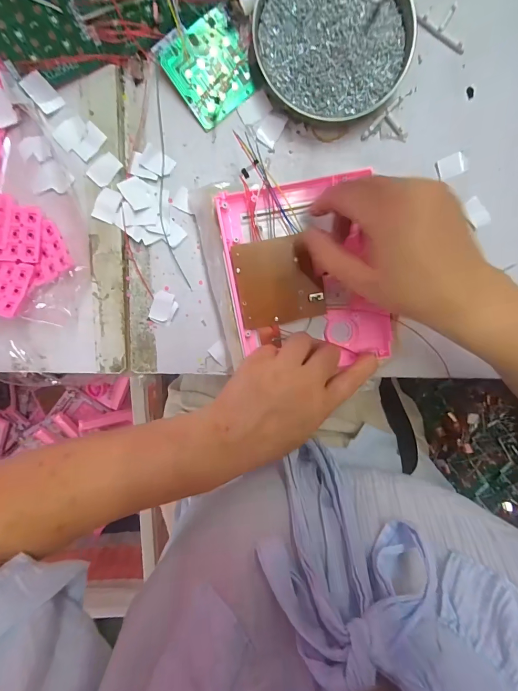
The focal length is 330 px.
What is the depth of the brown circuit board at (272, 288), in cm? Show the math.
Edges: (270, 238), (286, 323)
Actual size ≈ 7.5 cm
Size in pixels = √((286 − 270)² + (323 − 238)²) = 86 px
Distance = focal length × actual size ÷ size in pixels = 330 × 7.5 ÷ 86 = 28.8 cm
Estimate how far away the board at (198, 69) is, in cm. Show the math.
Edges: (172, 31), (225, 118)
Actual size ≈ 9.2 cm
Size in pixels = √((225 − 172)² + (118 − 31)²) = 102 px
Distance = focal length × actual size ÷ size in pixels = 330 × 9.2 ÷ 102 = 29.8 cm
